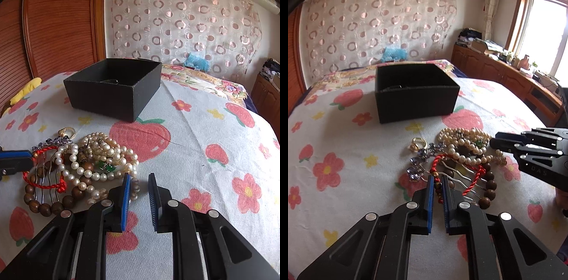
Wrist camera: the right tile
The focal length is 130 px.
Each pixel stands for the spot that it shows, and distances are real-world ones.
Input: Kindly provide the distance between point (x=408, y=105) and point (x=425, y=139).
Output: roughly 5.7 centimetres
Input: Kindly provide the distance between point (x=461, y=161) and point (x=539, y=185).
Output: roughly 15.0 centimetres
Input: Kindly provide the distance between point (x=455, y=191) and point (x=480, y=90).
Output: roughly 32.4 centimetres
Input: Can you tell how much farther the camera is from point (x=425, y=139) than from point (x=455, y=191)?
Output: By about 9.1 centimetres.
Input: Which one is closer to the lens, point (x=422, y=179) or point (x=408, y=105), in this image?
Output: Point (x=422, y=179) sits closer.
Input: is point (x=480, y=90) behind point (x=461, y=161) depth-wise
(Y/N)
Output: Y
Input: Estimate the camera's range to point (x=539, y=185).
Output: The depth is 14.8 centimetres.
